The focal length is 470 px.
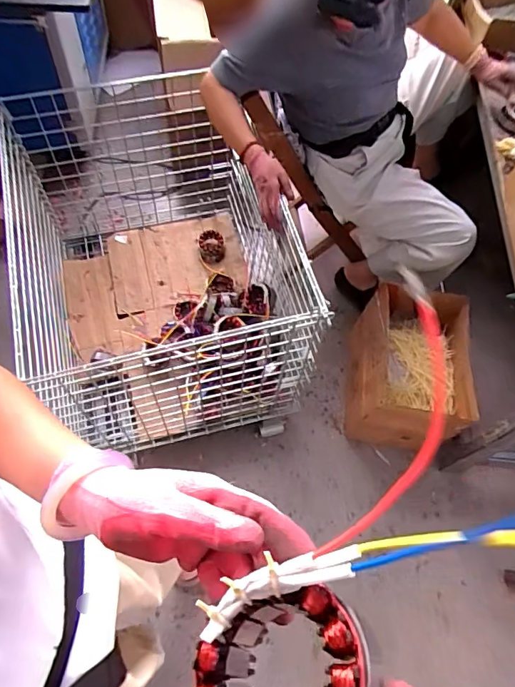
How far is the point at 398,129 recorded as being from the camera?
126.9 cm

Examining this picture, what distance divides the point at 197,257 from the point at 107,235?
31.4cm

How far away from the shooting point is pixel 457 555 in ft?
4.169

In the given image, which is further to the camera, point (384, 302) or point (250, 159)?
point (384, 302)

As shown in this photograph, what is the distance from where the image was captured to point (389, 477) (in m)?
1.349

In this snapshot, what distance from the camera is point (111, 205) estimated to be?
159.1cm

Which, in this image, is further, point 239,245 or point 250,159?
point 239,245

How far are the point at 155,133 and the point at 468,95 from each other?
925 mm

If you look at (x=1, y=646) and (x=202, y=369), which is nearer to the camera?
(x=1, y=646)

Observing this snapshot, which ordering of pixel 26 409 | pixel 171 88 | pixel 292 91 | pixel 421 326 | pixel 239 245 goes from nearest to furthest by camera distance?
pixel 26 409 < pixel 292 91 < pixel 171 88 < pixel 421 326 < pixel 239 245

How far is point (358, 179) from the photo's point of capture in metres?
1.285

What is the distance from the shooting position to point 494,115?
1282 millimetres

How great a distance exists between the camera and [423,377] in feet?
4.219

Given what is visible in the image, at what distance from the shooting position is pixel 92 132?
1.333 m

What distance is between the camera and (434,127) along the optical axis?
1.497 metres

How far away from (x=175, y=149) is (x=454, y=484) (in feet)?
4.236

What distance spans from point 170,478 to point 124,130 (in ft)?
4.220

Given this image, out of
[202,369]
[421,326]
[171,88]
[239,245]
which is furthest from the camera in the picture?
[239,245]

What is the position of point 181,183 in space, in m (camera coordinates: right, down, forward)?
(-0.252, -0.527, 1.554)

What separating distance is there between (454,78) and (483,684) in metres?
1.592

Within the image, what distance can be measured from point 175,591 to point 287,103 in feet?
4.158

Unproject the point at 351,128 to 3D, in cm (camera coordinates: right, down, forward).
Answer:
(23.6, -54.1, 119.4)

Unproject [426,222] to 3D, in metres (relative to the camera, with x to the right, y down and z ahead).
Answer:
(0.450, -0.322, 1.258)
